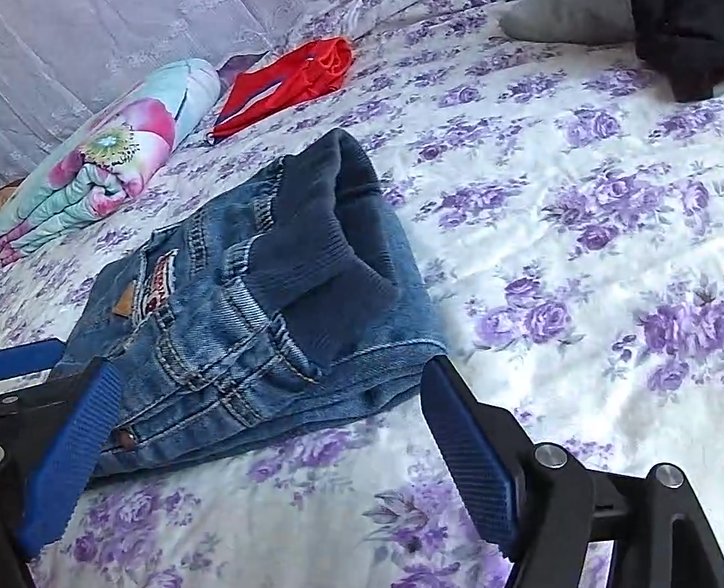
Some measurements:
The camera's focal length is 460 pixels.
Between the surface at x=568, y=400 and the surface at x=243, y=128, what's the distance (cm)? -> 61.5 centimetres
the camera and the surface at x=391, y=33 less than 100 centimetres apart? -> yes
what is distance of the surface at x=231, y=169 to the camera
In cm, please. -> 50.2 centimetres
